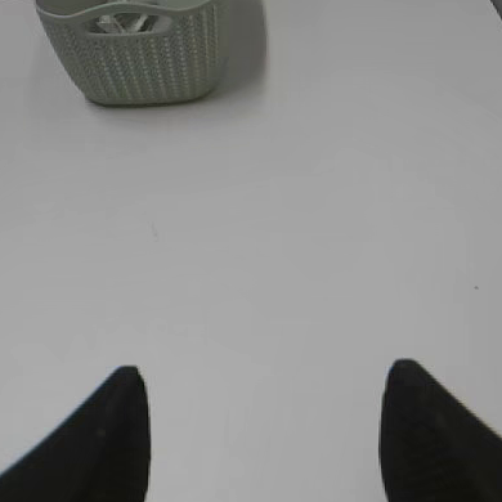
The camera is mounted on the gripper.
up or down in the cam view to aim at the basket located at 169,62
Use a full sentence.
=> To face the basket located at 169,62 head-on, the arm should shift in its camera frame up.
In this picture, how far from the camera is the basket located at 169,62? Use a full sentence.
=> The image puts the basket located at 169,62 at a depth of 49.1 cm.
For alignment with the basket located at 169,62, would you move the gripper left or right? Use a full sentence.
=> The lateral correction needed for the basket located at 169,62 is to the left.
